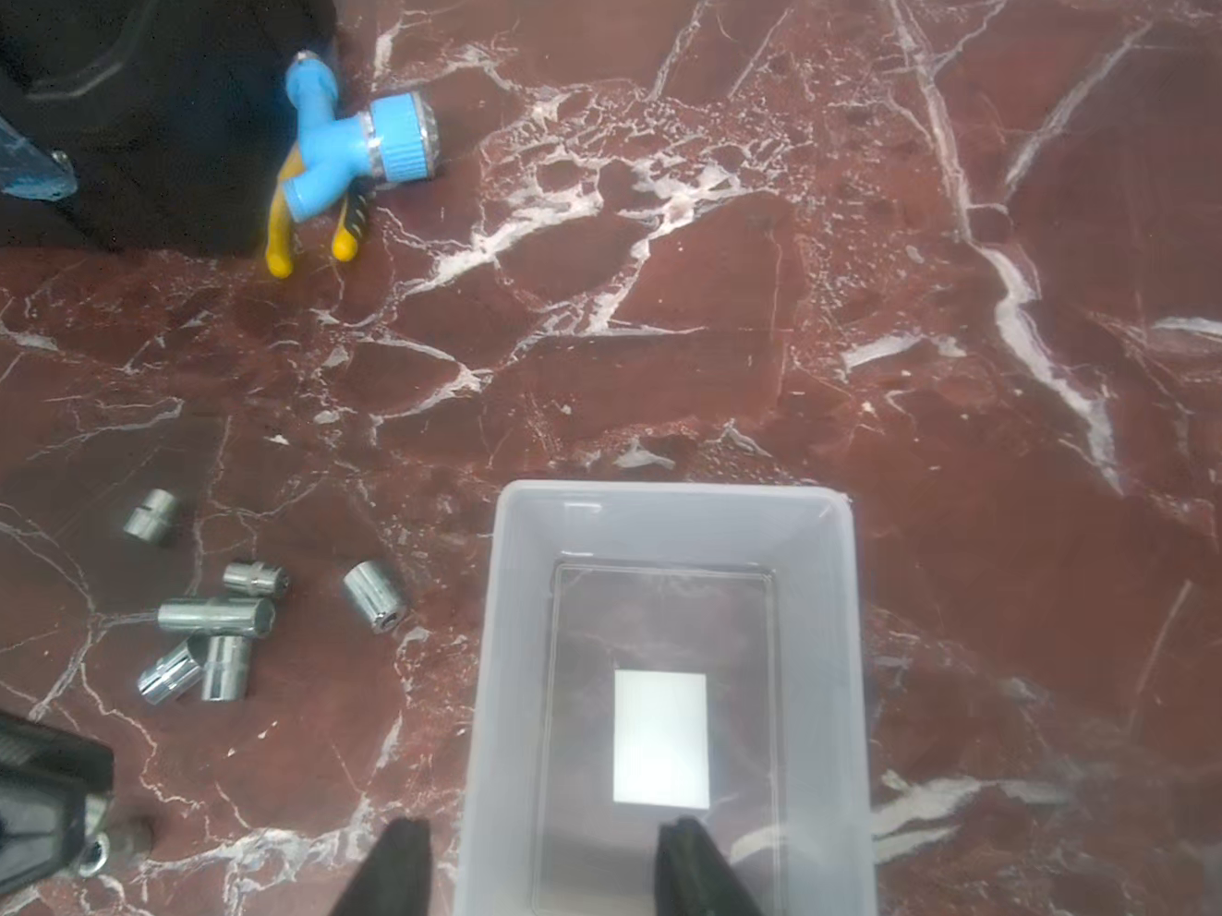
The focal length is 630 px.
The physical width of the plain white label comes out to 35 millimeters.
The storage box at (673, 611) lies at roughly 256 millimeters from the camera.
